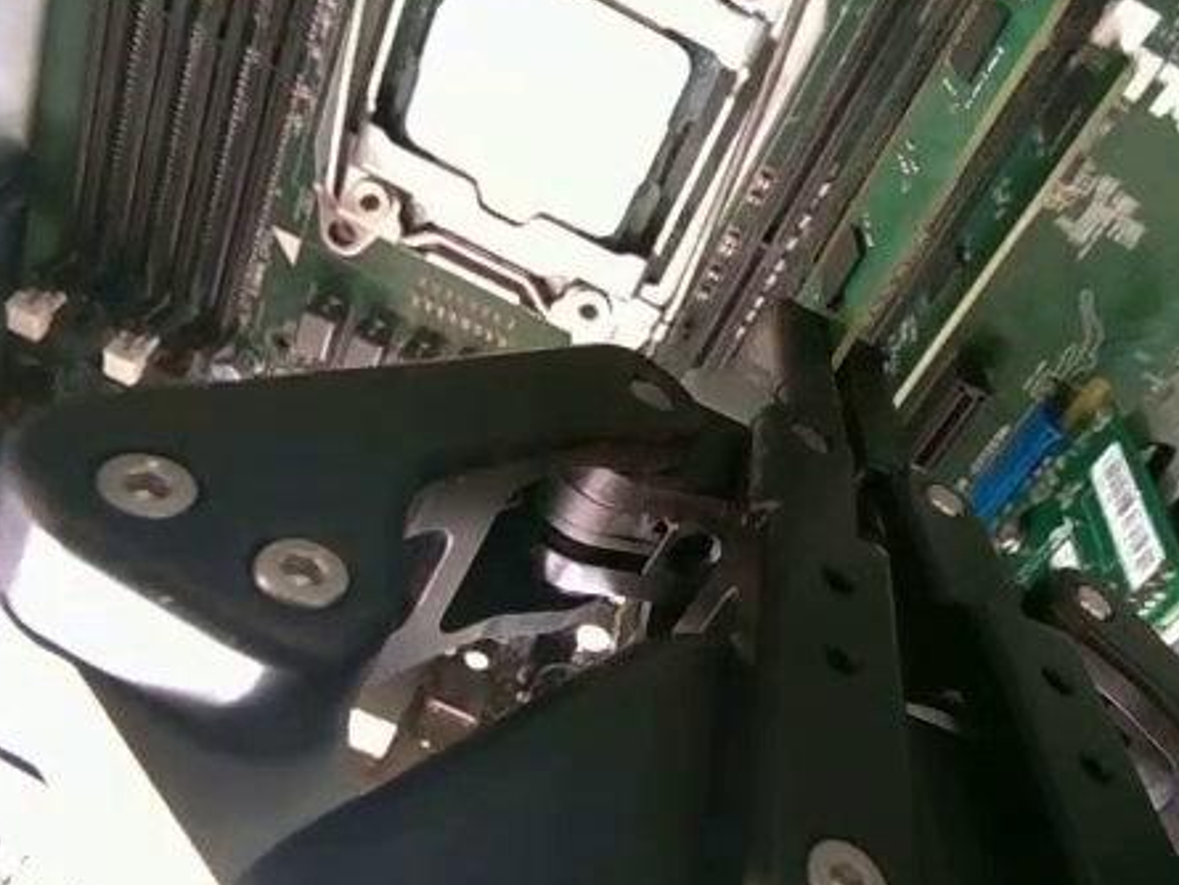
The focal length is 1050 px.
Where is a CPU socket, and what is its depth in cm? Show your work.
Pixel: (578, 49)
Opposite edges: (354, 14), (773, 131)
Apparent size = √((773 - 354)² + (131 - 14)²) = 435 px
True size ≈ 7.6 cm
Distance from the camera = focal length × true size / apparent size = 1050 × 7.6 / 435 = 18.3 cm
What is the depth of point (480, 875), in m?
0.063
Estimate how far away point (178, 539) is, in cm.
7.1
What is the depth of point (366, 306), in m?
0.217
